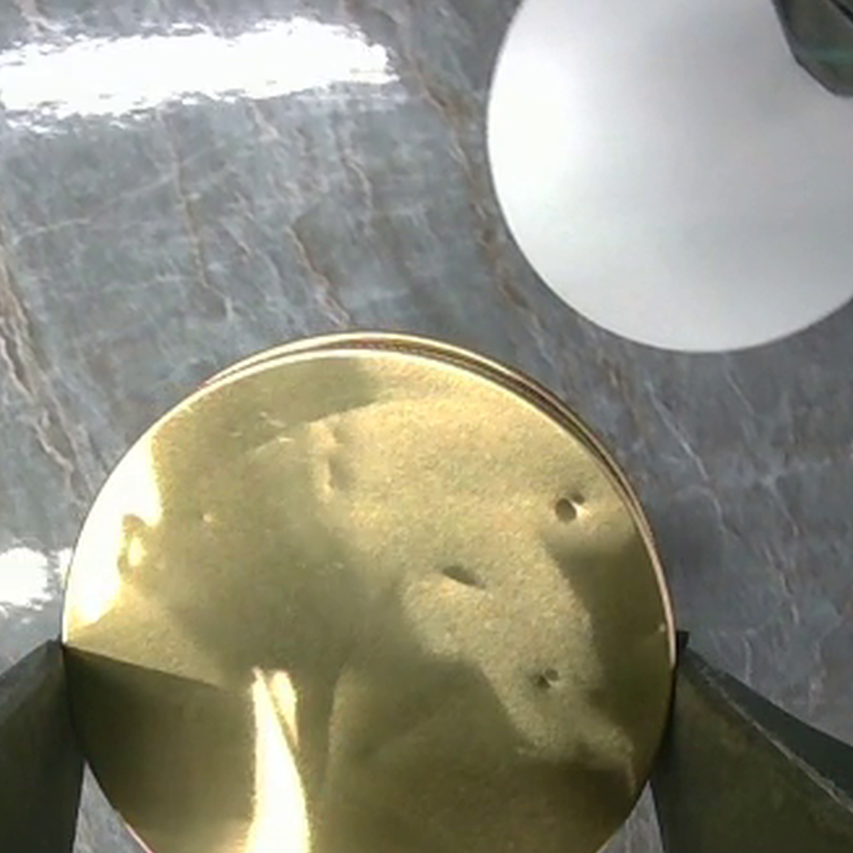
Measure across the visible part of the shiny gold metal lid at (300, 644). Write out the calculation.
Real size ≈ 8.0 cm
Opposite edges: (66, 644), (671, 644)
Apparent size = 671 − 66 = 605 px
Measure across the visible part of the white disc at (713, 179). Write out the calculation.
Real size ≈ 8.0 cm
Opposite edges: (520, 12), (849, 297)
Apparent size = √((849 − 520)² + (297 − 12)²) = 435 px
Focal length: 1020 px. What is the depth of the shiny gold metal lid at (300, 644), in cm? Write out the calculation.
Depth = focal length × real size ÷ apparent size = 1020 × 8.0 ÷ 605 = 13.5 cm
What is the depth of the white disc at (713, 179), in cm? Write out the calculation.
Depth = focal length × real size ÷ apparent size = 1020 × 8.0 ÷ 435 = 18.8 cm
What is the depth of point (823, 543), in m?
0.20
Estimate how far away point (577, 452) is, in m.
0.13
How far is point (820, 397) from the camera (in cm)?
19.3
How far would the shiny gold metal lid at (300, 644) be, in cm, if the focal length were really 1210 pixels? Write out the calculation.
Depth = focal length × real size ÷ apparent size = 1210 × 8.0 ÷ 605 = 16.0 cm
